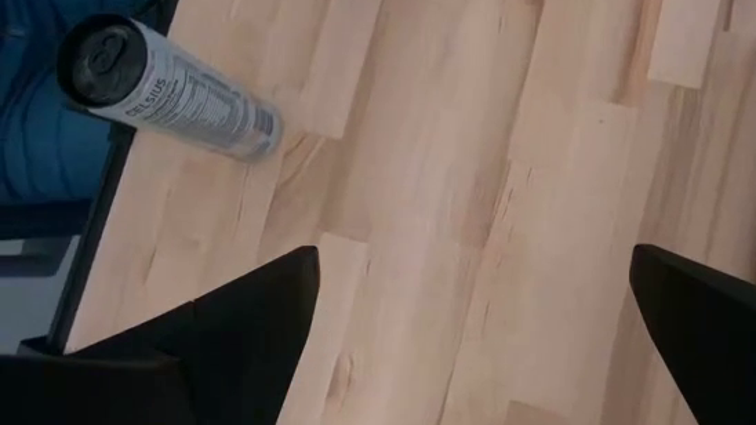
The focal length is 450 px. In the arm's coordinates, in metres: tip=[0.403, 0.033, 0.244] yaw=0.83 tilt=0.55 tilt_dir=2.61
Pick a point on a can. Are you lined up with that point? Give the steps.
Can: pixel (133, 79)
Spot straight below the gripper: (493, 265)
Error right in the picture: about -0.190 m
Error up in the picture: about 0.098 m
Picture right, in the arm's axes = (cos(yaw), sin(yaw)) = (cos(0.83), sin(0.83)) = (0.675, 0.738)
Picture up, in the arm's axes = (-sin(yaw), cos(yaw)) = (-0.738, 0.675)
Move = error right * picture right + error up * picture up = -0.190 * (0.675, 0.738) + 0.098 * (-0.738, 0.675) = (-0.201, -0.074) m
New position = tip + move = (0.403, 0.033) + (-0.201, -0.074) = (0.202, -0.041) m
Distance to move = sqrt((-0.201)^2 + (-0.074)^2) = 0.214 m
Lined up (within 0.02 m)? 0.214 >= 0.02, so no
